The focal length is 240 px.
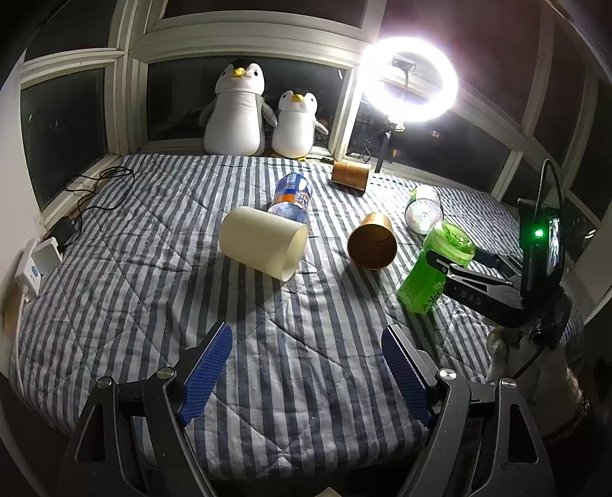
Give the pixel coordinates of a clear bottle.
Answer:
[423,212]

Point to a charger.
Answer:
(65,226)

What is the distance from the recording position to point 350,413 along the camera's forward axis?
0.626 feet

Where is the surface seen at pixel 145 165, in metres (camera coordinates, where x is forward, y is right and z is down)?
(0.470, -0.423, -0.247)

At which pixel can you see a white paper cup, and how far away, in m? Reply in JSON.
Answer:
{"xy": [264, 243], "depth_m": 0.260}

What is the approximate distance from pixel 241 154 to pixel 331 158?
305mm

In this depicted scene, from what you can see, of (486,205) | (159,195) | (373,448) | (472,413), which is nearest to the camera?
(472,413)

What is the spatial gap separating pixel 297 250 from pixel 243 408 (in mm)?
196

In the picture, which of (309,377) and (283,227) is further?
(283,227)

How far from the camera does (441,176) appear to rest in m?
0.85

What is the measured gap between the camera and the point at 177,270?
0.897ft

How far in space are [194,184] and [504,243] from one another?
856 mm

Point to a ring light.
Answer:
(409,80)

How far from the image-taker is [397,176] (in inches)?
29.09

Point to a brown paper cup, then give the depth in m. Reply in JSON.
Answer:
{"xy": [373, 243], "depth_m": 0.336}

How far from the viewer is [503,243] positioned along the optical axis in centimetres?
53.7

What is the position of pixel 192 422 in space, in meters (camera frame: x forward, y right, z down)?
(0.156, -0.104, 0.146)

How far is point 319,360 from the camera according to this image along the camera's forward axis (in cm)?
22.7

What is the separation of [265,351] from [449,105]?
703 mm

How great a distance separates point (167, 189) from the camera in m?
0.41

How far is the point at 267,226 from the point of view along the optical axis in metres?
0.27

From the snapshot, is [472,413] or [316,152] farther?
[316,152]
